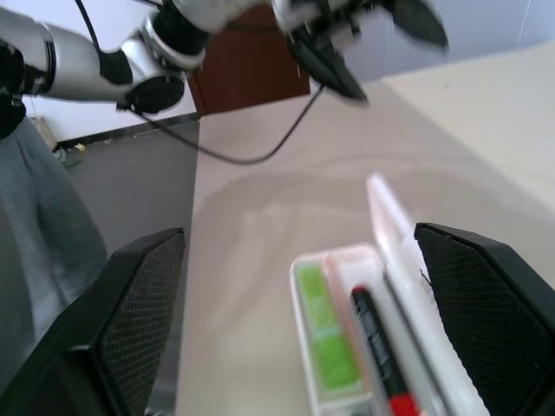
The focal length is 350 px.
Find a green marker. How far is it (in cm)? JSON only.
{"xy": [334, 361], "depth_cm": 25.6}
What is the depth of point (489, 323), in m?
0.069
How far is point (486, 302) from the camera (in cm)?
7.0
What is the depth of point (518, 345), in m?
0.061
